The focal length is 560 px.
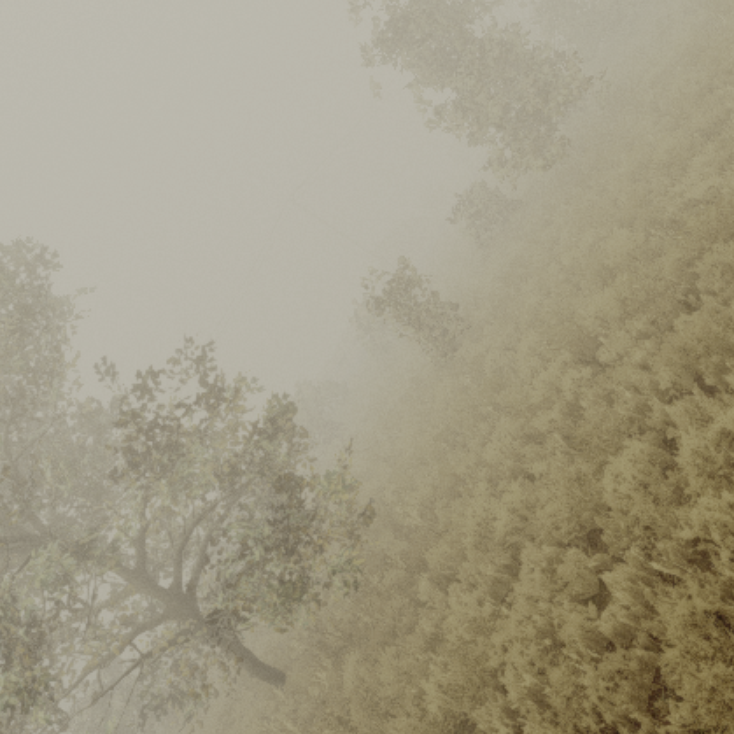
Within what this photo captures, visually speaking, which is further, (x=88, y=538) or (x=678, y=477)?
(x=88, y=538)

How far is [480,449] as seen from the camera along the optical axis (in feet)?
31.4

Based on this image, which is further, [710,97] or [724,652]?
[710,97]

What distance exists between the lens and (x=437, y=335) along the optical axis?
14.2m

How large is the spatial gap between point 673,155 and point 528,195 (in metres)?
8.76

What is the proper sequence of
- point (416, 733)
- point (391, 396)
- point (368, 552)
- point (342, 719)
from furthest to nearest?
1. point (391, 396)
2. point (368, 552)
3. point (342, 719)
4. point (416, 733)

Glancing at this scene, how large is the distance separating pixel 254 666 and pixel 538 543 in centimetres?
715

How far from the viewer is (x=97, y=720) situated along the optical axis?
18.7 m

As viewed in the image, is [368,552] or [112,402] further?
[112,402]

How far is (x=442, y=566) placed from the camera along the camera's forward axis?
27.1 ft

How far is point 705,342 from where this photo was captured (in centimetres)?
544

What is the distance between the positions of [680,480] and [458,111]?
12.1 meters

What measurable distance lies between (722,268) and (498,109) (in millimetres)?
9847

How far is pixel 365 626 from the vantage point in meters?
9.24

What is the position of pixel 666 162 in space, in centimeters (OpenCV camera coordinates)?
(497, -341, 893)

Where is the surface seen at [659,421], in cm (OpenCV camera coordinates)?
(300, 53, 569)

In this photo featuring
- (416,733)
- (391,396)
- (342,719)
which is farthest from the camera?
(391,396)

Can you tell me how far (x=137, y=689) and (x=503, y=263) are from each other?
19279mm

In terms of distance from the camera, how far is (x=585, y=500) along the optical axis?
5.99 metres

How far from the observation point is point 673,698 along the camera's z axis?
4.22 meters

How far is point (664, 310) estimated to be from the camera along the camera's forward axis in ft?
22.0
